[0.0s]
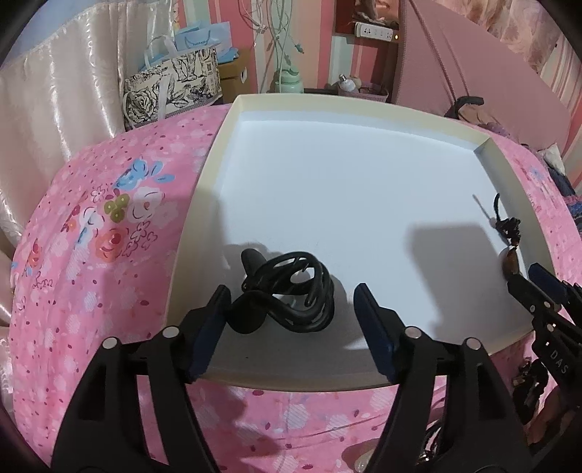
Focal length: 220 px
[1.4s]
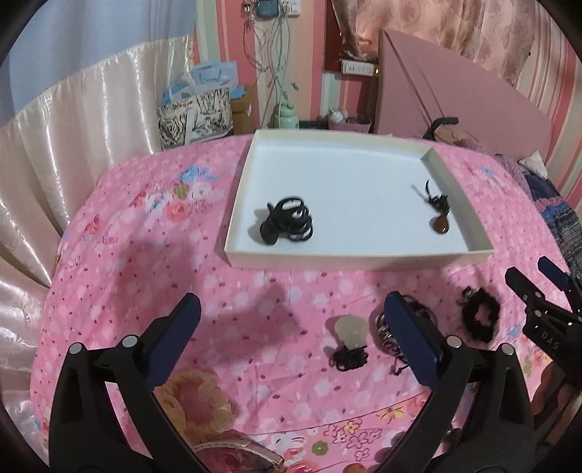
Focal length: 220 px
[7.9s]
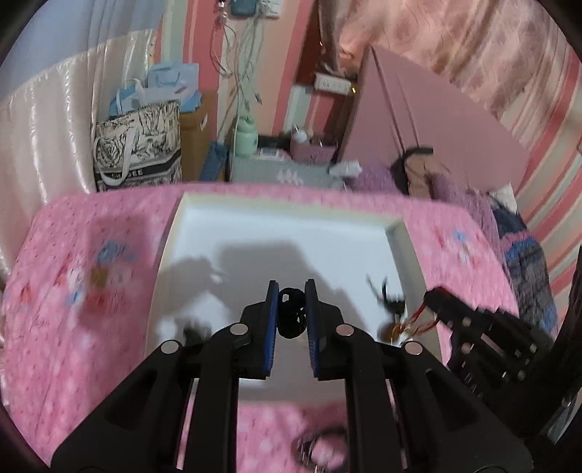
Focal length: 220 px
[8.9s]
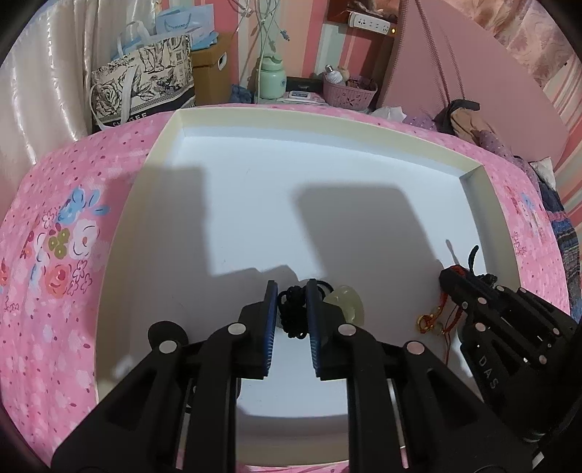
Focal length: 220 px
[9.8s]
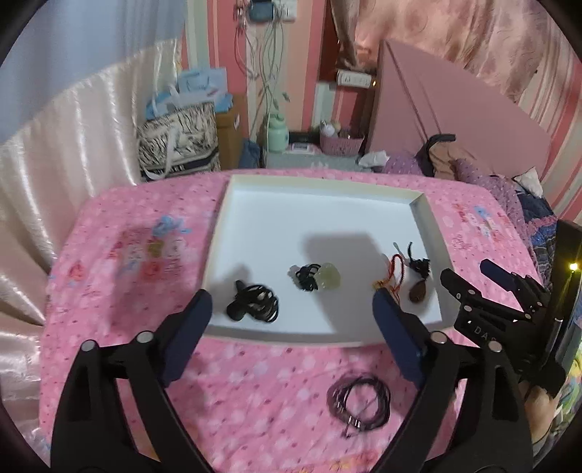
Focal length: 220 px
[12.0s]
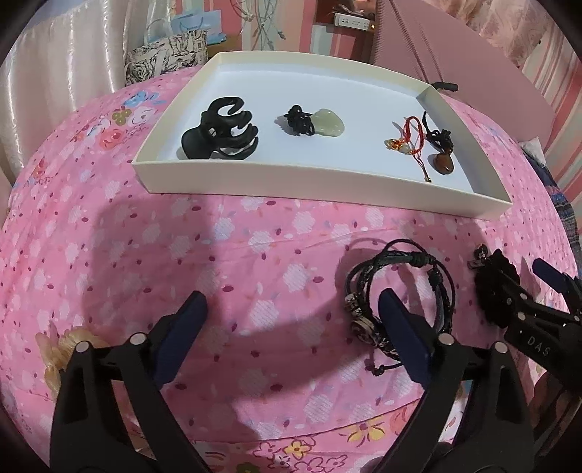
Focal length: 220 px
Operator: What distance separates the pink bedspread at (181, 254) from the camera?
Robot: 126 millimeters
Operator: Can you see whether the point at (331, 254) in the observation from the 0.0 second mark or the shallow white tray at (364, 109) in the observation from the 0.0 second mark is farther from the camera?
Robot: the shallow white tray at (364, 109) in the observation from the 0.0 second mark
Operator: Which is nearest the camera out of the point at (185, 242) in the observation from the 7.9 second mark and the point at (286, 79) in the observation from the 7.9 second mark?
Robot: the point at (185, 242) in the observation from the 7.9 second mark
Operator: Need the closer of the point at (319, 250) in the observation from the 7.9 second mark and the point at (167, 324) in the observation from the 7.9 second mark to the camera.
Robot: the point at (167, 324) in the observation from the 7.9 second mark
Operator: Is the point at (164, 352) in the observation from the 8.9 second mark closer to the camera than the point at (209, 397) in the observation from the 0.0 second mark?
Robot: yes
